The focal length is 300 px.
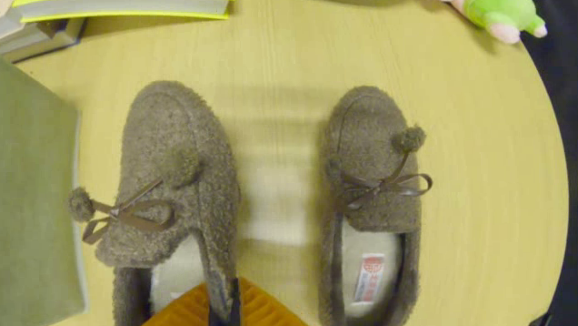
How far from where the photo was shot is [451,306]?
24.5cm

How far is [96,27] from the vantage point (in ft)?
1.062

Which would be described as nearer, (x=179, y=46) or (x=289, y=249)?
(x=289, y=249)

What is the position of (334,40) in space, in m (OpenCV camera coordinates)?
(0.062, -0.168, 0.333)

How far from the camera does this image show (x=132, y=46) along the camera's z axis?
31.5 cm

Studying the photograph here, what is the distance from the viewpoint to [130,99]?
291 mm

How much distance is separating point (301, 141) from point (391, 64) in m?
0.164

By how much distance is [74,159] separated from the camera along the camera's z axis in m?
0.261

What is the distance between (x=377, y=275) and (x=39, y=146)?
0.312 m

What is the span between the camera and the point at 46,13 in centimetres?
21.8

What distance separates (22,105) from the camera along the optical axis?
0.175m

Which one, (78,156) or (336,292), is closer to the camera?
(336,292)

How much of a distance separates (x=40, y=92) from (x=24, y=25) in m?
0.146

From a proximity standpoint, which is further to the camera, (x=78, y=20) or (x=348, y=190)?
(x=78, y=20)

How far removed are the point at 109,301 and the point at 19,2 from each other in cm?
40.9

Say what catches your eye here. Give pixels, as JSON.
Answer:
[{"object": "tabletop", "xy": [486, 179]}]

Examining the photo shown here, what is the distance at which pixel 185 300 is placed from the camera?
0.375 feet

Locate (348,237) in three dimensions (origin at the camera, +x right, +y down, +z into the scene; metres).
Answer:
(0.044, 0.059, 0.203)
